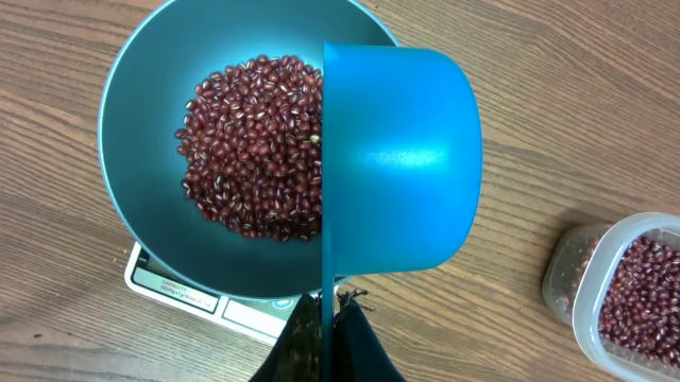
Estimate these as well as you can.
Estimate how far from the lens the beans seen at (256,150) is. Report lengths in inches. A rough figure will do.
Looks like 8 in.
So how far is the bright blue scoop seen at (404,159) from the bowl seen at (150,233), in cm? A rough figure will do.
About 15 cm apart.
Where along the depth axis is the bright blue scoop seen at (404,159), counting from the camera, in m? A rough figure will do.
0.09 m, roughly.
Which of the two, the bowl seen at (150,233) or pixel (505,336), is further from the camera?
That's pixel (505,336).
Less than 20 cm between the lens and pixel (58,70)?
no
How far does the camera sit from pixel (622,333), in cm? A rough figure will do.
26 cm.
